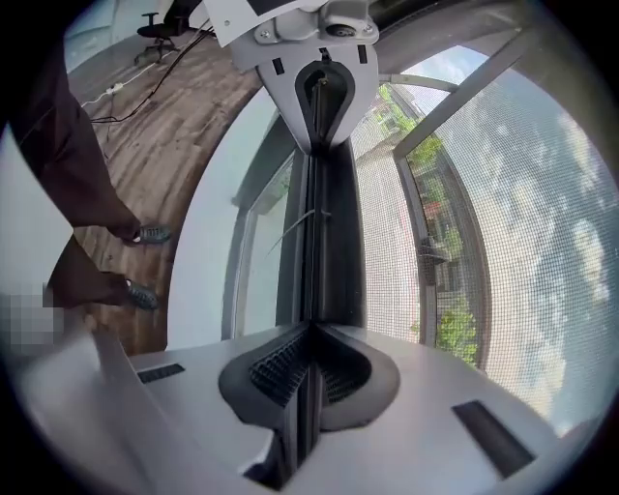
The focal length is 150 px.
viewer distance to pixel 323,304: 115 millimetres
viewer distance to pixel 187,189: 730 millimetres
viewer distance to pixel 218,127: 892 millimetres
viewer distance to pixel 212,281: 709 millimetres
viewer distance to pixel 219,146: 829 millimetres
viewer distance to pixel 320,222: 128 millimetres
